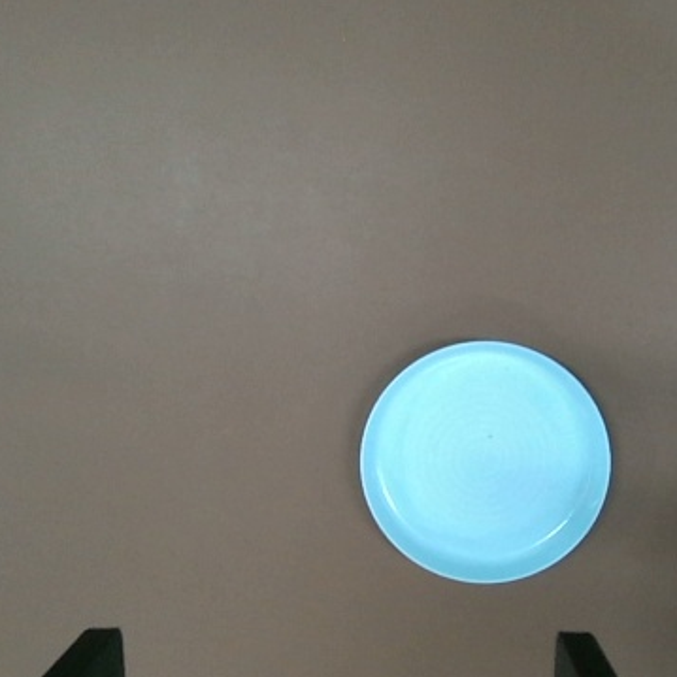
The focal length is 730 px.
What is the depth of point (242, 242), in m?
0.558
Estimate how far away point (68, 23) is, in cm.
54.6
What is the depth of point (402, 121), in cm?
53.4
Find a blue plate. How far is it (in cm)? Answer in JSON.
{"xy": [485, 440], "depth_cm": 55.7}
